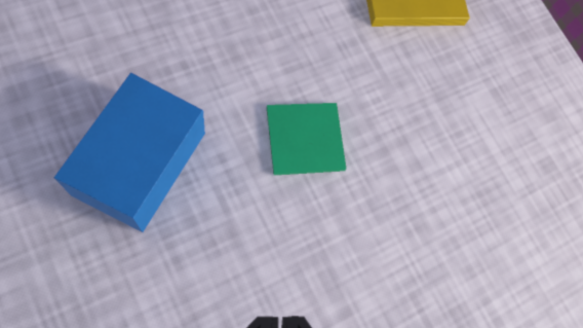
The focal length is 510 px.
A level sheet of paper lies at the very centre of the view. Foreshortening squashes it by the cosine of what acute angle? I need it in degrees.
21
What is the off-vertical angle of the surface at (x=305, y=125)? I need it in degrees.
90
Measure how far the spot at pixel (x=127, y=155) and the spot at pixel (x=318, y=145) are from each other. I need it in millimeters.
132
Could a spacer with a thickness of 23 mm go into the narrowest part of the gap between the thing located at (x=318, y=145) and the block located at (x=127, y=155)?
Yes.
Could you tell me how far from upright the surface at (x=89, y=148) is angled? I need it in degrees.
90
